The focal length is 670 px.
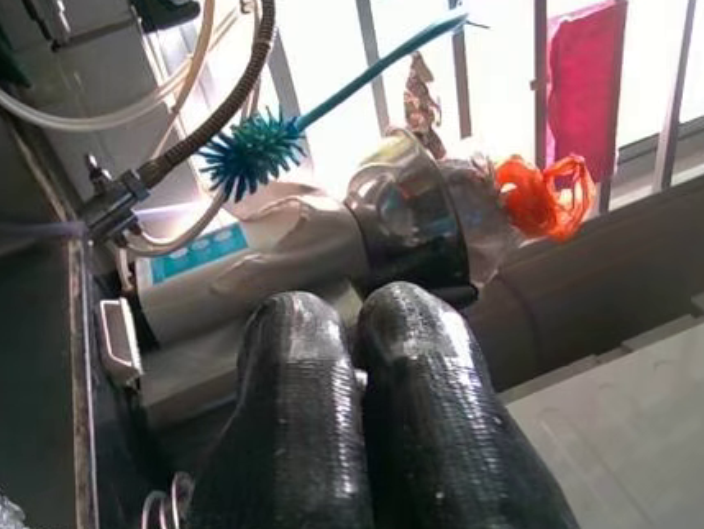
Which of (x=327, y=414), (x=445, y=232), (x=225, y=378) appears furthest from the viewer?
(x=445, y=232)

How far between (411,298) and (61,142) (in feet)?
2.044

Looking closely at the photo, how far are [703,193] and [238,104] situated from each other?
768 mm

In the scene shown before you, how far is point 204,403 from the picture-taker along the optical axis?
568mm

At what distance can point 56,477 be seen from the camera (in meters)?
0.404

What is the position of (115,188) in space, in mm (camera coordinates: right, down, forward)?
(-176, -56, 479)

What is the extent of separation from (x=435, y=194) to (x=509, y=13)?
9.90 inches

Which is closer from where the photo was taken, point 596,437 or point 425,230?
point 425,230

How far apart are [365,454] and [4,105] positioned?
575 mm

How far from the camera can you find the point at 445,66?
76.5 centimetres

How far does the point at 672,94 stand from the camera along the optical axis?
90.8 centimetres

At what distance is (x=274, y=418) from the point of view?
6.3 centimetres

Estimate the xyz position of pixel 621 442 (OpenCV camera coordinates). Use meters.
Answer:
(0.316, 0.211, 0.790)

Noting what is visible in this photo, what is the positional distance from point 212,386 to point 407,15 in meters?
0.446

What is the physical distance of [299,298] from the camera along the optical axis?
90 mm

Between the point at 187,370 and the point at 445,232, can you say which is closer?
the point at 187,370

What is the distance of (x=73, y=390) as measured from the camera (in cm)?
46.3

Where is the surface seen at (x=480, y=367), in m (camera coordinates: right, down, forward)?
(0.014, 0.012, 0.076)

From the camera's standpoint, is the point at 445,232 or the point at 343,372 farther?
the point at 445,232

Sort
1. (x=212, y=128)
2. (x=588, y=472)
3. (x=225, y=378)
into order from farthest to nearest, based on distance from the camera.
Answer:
(x=588, y=472) > (x=225, y=378) > (x=212, y=128)

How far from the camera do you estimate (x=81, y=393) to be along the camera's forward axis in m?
0.462

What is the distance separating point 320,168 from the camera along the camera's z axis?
2.446 ft

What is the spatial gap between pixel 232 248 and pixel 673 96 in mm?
635
